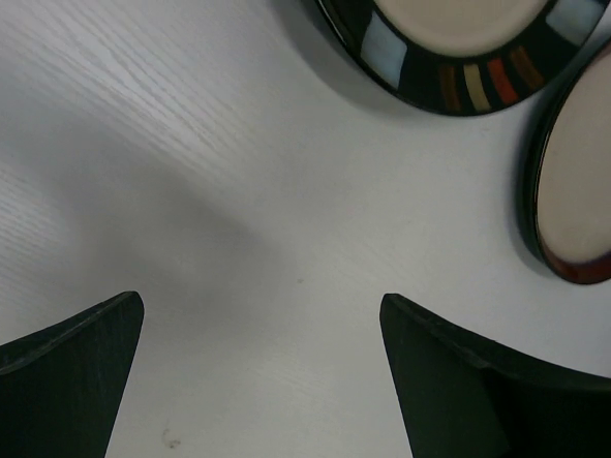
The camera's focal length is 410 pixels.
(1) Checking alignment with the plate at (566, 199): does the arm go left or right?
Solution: Right
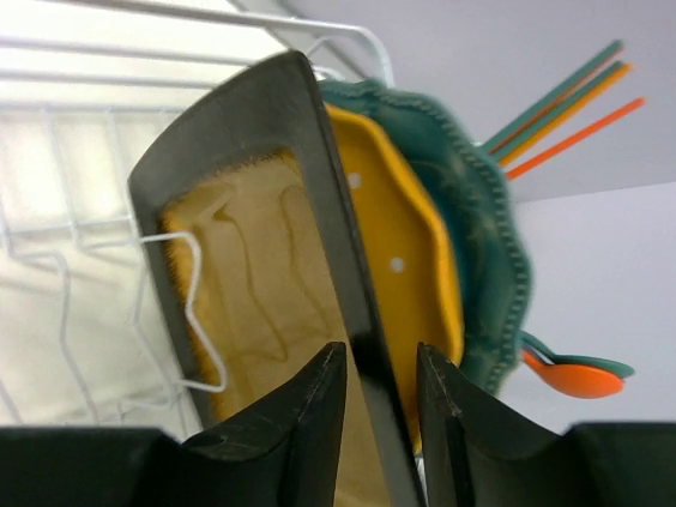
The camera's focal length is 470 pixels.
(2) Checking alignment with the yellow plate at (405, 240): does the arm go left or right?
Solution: Right
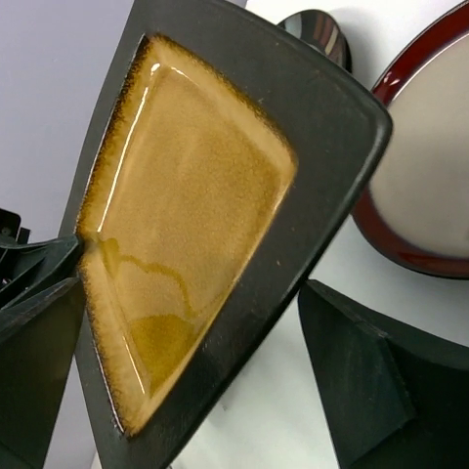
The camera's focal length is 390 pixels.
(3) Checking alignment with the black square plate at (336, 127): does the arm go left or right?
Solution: Right
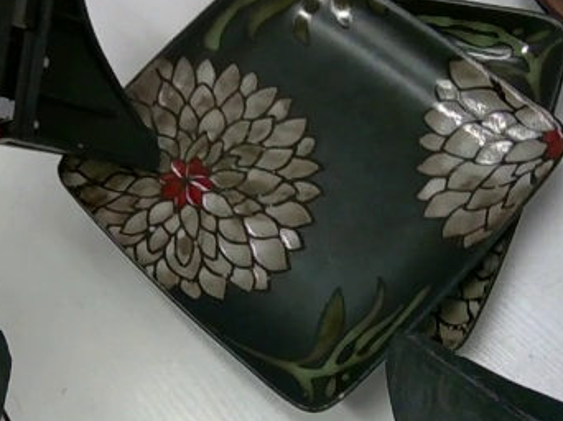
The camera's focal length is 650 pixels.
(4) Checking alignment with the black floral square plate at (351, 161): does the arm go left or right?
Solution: Right
